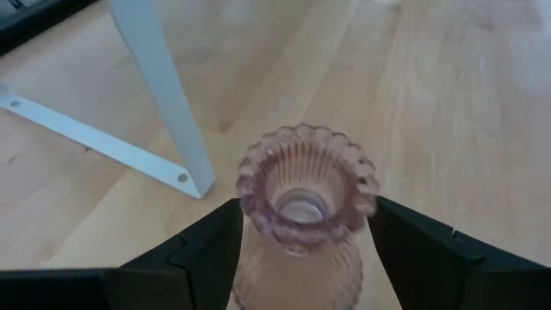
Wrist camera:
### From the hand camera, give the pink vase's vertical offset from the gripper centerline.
Jog 1.1 centimeters up.

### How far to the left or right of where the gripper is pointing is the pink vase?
Probably 0.1 centimeters right.

